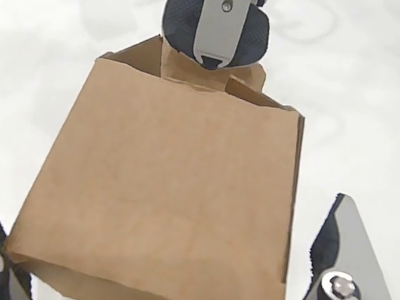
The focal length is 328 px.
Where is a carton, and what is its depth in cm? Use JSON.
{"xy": [159, 198], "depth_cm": 10.1}
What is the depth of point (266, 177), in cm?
10.9
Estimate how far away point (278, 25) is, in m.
0.268
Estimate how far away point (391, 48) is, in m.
0.270
